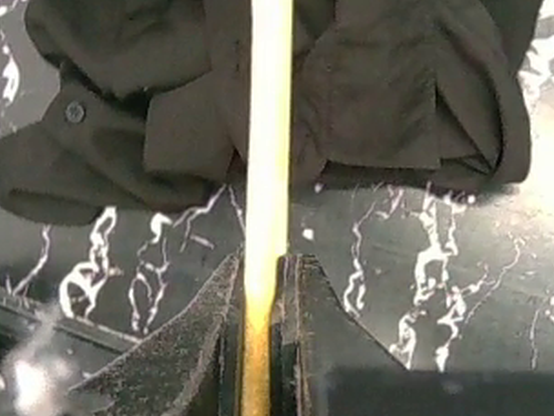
Query: Let me know the depth of the point at (177, 378). In mm, please. Use a full sentence.
Result: The range from the camera to the point at (177, 378) is 83 millimeters.
Query: What is the distance between the camera and the point at (51, 90)? In mm, please. Use a full sentence.
Result: Along the camera's viewing axis, the point at (51, 90) is 485 millimeters out.
Query: Which is farther away in this picture, the point at (252, 159) or the point at (46, 141)? Use a full sentence.
Result: Out of the point at (252, 159) and the point at (46, 141), the one further from the camera is the point at (46, 141).
Query: How much distance lies between the point at (192, 73) and the point at (46, 141), point to point? In mm, please. Use a full sentence.
Result: Going straight from the point at (192, 73) to the point at (46, 141) covers 131 millimeters.
Query: How far away from the viewer does the point at (438, 287) sit? In mm, please. Use a full sentence.
Result: From the lens, the point at (438, 287) is about 415 millimeters away.
Query: How far into the scene is the point at (192, 73), counting from the camera? In mm, please. Use a full sentence.
Result: In this image, the depth of the point at (192, 73) is roughly 393 millimeters.
Query: Camera distance of the point at (0, 148)? In mm, please. Use a full sentence.
Result: The point at (0, 148) lies at roughly 487 millimeters from the camera.
Query: distance from the point at (438, 287) to the point at (177, 378)? In mm, please. Use a full sentence.
Result: A string stretched from the point at (438, 287) to the point at (177, 378) would measure 349 millimeters.
